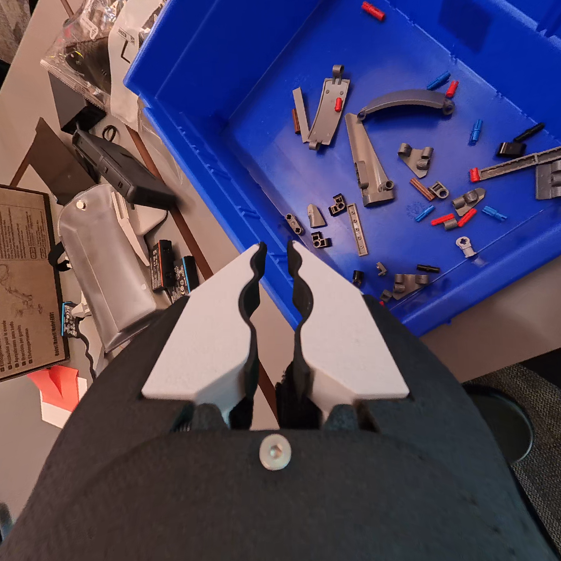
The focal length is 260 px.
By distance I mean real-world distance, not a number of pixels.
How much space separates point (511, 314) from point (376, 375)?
0.197 m

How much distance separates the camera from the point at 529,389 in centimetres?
80.2

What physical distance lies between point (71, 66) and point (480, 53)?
0.438 metres

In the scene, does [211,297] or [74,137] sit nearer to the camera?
[211,297]

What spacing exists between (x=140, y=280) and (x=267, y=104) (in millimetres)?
256

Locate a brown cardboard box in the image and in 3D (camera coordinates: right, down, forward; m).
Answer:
[11,280], at (-0.398, -0.001, 0.379)

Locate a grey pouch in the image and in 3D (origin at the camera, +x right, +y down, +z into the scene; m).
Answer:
(105, 270), at (-0.231, -0.014, 0.338)

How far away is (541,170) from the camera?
7.08 inches

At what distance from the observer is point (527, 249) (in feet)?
0.500

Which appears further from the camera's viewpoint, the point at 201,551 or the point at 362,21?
the point at 362,21

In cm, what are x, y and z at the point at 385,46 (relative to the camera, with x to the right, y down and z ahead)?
(8.8, -19.9, 21.4)

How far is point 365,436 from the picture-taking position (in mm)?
53

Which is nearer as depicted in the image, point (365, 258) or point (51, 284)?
point (365, 258)

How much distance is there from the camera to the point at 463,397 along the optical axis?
0.209 feet

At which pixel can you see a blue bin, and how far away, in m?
[182,72], 0.219 m

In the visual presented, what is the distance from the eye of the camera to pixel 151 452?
0.164 feet

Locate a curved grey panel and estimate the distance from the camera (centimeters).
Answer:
[329, 109], 23.3 centimeters

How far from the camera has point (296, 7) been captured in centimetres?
22.5

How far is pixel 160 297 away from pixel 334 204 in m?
0.240

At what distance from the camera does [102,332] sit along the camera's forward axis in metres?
0.338

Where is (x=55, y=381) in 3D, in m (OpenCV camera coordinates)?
(-0.388, 0.173, 0.449)

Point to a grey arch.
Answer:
(406, 101)
